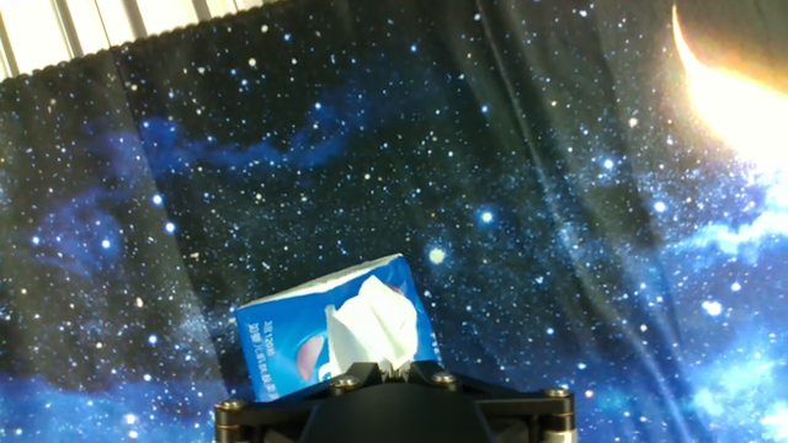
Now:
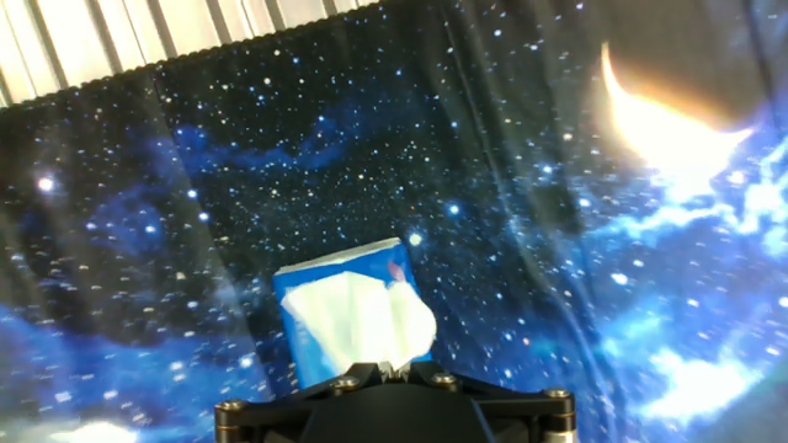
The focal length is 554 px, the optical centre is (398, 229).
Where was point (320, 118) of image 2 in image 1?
[317, 106]
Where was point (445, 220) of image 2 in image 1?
[475, 231]
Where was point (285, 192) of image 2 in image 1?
[271, 197]
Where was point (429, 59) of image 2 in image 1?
[451, 30]
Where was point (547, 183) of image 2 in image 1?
[609, 182]
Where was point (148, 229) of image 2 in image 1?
[104, 244]
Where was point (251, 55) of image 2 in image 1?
[234, 33]
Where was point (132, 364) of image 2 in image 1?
[77, 416]
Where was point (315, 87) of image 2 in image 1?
[311, 69]
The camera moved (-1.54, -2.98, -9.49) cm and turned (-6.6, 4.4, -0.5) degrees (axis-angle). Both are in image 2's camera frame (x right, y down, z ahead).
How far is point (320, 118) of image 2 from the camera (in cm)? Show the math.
Match in image 1: (317, 106)
Lens distortion: small
Corrected for the turn = (317, 106) rotated by (6.6, -4.4, 0.5) degrees = (271, 34)
Parallax in y = 34 - 118 = -84 px
Pixels from centre = 34 - 229 = -195 px
Depth = (focal length · move down - pixels from centre · move ahead) / parallax = (554 · (-2.98) - (-195) · (-9.49)) / (-84) = (-1650.92 - 1850.55) / (-84) = -3501.47 / (-84) = 41.7 cm
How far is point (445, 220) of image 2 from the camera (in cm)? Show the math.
Match in image 1: (475, 231)
Lens distortion: small
Corrected for the turn = (475, 231) rotated by (6.6, -4.4, 0.5) degrees = (433, 168)
Parallax in y = 168 - 220 = -52 px
Pixels from centre = 168 - 229 = -61 px
Depth = (focal length · move down - pixels from centre · move ahead) / parallax = (554 · (-2.98) - (-61) · (-9.49)) / (-52) = (-1650.92 - 578.89) / (-52) = -2229.81 / (-52) = 42.9 cm
